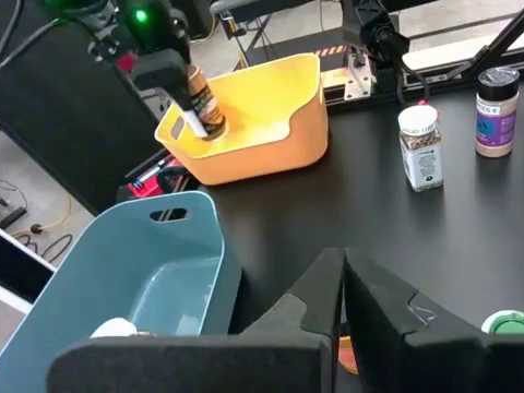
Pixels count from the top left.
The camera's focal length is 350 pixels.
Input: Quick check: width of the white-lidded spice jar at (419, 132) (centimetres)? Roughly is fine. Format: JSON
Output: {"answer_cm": 5}
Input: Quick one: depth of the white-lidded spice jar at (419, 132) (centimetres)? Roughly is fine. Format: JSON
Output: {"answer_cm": 41}
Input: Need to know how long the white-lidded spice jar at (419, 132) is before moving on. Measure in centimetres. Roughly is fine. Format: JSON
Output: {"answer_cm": 11}
